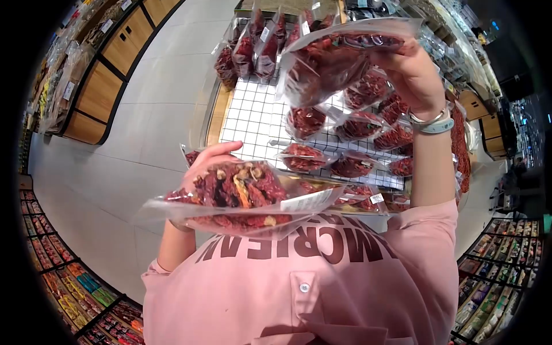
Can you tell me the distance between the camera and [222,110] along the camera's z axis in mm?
665

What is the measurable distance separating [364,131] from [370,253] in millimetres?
324

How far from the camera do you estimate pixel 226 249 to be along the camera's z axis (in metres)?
0.202

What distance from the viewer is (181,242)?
0.239m

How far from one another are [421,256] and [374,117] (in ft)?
1.152

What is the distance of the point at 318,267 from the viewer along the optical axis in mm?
178

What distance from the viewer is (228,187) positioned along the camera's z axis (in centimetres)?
13.2

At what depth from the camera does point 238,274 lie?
0.170 metres

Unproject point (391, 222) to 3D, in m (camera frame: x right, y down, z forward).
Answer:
(0.206, 0.101, 0.295)

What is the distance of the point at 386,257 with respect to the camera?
187 mm

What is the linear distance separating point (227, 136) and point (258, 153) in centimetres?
12.4

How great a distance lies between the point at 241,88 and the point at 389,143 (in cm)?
55.8

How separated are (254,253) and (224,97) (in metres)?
0.663

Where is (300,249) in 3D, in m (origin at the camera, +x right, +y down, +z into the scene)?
(0.016, 0.094, 0.198)

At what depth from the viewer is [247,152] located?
1.913ft

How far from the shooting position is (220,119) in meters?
0.664

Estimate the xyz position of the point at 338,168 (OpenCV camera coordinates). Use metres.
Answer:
(0.155, -0.007, 0.520)

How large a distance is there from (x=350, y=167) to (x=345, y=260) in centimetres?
30.2
